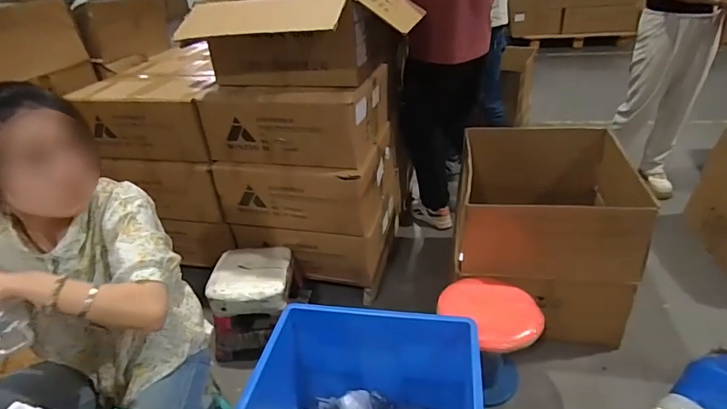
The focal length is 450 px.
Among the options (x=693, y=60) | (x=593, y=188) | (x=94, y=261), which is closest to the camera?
(x=94, y=261)

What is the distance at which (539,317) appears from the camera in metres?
1.229

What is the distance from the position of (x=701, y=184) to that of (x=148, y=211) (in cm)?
204.3

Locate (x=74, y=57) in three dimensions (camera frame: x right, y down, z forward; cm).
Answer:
(-135.5, -68.7, 208.9)

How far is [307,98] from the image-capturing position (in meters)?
1.337

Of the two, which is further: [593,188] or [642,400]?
[593,188]

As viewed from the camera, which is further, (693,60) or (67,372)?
(693,60)

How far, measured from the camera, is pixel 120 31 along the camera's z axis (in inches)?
84.22

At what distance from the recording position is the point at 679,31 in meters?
1.791

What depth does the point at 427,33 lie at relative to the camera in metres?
1.704

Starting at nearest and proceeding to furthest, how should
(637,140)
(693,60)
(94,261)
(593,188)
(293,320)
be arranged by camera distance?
1. (94,261)
2. (293,320)
3. (593,188)
4. (693,60)
5. (637,140)

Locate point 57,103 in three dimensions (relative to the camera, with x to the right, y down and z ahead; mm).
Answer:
(-532, -176, 776)

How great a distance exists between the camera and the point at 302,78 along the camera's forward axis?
137.0 cm

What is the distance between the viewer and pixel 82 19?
6.330ft

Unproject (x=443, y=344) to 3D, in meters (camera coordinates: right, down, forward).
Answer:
(0.219, 0.383, 1.217)

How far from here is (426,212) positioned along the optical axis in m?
2.083

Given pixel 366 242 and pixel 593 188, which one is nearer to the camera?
pixel 366 242

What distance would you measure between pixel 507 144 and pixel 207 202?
1193mm

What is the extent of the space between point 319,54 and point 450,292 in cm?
81.4

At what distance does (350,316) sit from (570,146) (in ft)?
3.680

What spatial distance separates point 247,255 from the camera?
61.83 inches

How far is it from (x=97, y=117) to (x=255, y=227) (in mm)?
624

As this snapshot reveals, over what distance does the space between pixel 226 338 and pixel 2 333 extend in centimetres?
86.2
